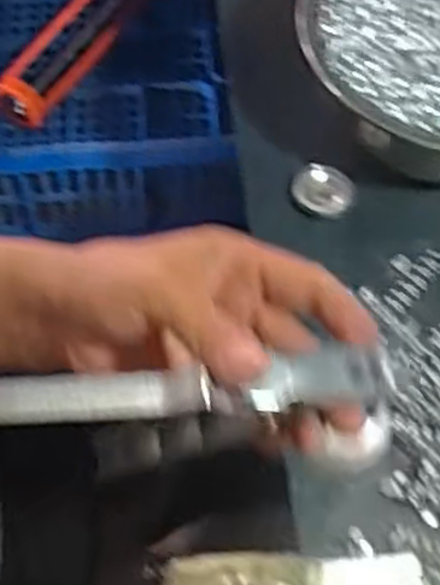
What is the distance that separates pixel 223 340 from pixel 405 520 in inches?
7.09

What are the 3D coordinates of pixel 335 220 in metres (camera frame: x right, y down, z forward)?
(0.070, -0.044, 0.521)

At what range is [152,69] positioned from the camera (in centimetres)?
83.2

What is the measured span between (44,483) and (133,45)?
0.483 metres

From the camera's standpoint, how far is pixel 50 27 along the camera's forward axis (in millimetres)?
859

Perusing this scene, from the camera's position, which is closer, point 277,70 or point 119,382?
point 119,382

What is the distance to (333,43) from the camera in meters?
0.493

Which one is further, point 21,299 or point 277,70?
point 277,70

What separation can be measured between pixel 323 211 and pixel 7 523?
27.6cm

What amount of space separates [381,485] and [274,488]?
3.14 inches

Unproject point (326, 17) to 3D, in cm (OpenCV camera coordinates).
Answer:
(6.5, -16.9, 51.5)

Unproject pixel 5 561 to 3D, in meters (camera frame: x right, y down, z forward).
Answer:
(-0.137, 0.171, 0.552)

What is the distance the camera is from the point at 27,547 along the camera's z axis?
548mm

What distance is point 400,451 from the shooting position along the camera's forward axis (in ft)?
1.491

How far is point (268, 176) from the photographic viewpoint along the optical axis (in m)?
0.572

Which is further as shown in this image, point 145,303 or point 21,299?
point 21,299

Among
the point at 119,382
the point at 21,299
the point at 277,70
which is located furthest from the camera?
the point at 277,70

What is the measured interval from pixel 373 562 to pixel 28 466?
21.2 cm

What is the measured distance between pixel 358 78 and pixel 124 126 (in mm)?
360

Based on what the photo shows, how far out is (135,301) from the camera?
1.097 feet

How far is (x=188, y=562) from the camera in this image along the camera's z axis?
0.404 metres

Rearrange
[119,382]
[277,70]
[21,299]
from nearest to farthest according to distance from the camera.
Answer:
[119,382], [21,299], [277,70]

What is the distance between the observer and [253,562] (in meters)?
0.402
